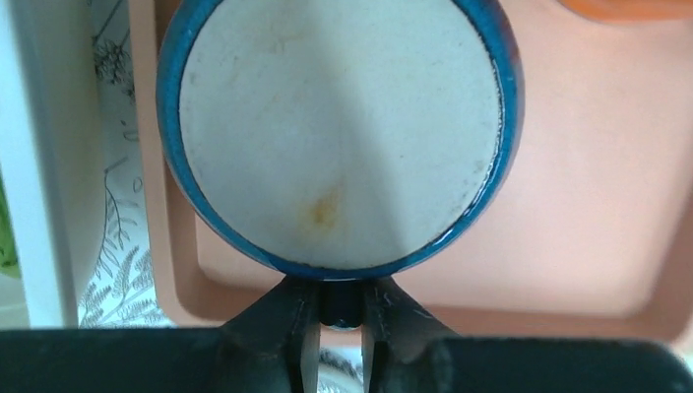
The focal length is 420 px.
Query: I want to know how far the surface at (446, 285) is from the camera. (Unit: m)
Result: ~0.186 m.
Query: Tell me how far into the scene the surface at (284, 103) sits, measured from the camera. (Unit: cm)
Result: ~8.2 cm.
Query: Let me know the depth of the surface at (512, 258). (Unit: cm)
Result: ~18.4 cm.
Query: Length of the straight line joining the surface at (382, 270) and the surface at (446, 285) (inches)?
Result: ~3.9 in.
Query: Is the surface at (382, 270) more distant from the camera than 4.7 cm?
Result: Yes.
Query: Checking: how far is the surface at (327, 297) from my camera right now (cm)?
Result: ~10.6 cm.
